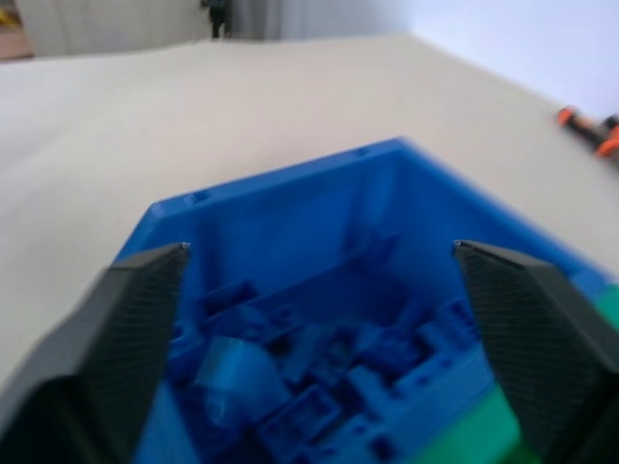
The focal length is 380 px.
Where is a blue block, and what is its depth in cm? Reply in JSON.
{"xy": [312, 411], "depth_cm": 17.6}
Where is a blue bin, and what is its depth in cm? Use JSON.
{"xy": [321, 266], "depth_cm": 25.0}
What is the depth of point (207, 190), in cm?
17.9
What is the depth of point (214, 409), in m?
0.166
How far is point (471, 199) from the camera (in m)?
0.206
